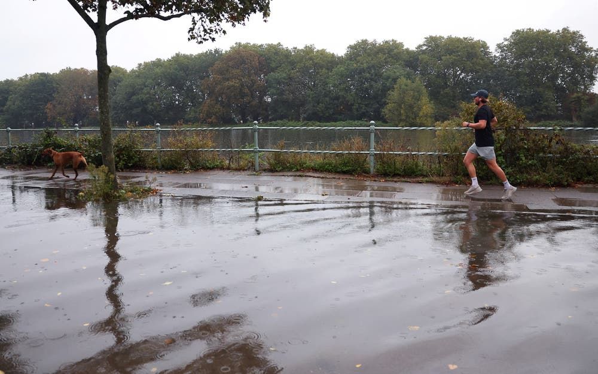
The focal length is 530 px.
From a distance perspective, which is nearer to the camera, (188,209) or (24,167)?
(188,209)

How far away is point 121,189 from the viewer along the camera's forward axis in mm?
11195

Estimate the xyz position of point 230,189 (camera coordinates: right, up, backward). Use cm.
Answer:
(-155, -5, -1214)

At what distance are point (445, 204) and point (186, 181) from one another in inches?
266

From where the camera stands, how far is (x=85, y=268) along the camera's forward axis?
591 cm

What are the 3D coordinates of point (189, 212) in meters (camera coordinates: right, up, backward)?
(-1.92, -0.45, -9.38)

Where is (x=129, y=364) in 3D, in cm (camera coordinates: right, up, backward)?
(-116, -121, -367)

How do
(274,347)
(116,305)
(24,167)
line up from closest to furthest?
(274,347) < (116,305) < (24,167)

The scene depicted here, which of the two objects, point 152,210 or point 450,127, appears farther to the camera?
point 450,127

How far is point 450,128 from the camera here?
1254 cm

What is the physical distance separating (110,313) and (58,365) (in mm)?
937

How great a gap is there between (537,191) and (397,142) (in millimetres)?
3671

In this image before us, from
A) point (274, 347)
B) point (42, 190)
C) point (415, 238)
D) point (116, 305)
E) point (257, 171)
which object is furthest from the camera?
point (257, 171)

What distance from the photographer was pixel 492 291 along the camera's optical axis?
5098 mm

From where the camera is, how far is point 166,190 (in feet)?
39.9

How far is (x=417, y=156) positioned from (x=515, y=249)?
673 centimetres

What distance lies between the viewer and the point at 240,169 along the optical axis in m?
15.3

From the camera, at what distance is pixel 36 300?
16.2ft

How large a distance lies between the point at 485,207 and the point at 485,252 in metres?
3.28

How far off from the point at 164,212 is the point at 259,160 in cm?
584

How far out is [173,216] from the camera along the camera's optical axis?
904 centimetres

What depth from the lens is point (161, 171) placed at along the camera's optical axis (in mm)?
15719

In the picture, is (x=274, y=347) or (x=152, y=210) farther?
(x=152, y=210)
